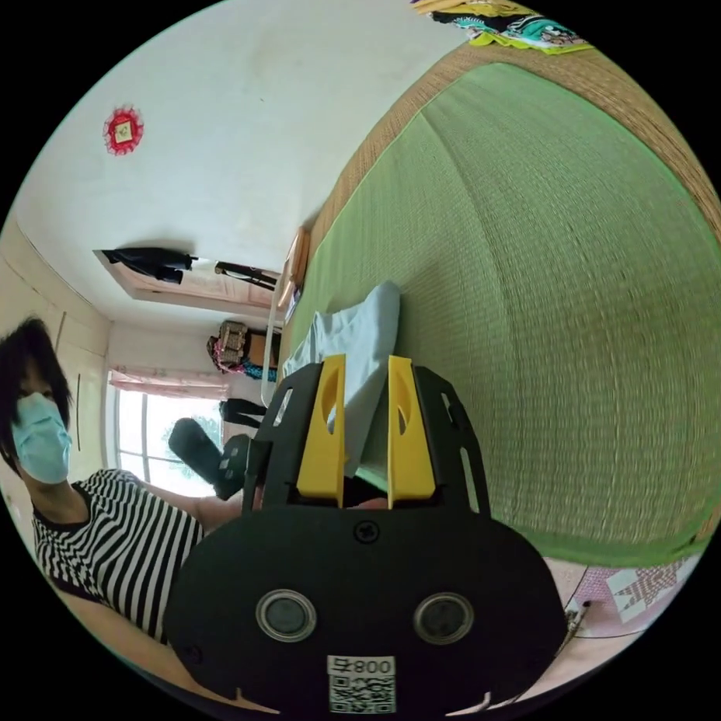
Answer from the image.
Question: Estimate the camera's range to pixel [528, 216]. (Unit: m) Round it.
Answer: around 0.15 m

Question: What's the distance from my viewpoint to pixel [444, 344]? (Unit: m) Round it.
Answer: around 0.24 m

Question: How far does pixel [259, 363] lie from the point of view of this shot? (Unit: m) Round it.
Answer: around 3.17 m

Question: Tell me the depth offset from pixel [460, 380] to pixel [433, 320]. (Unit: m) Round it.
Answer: around 0.05 m

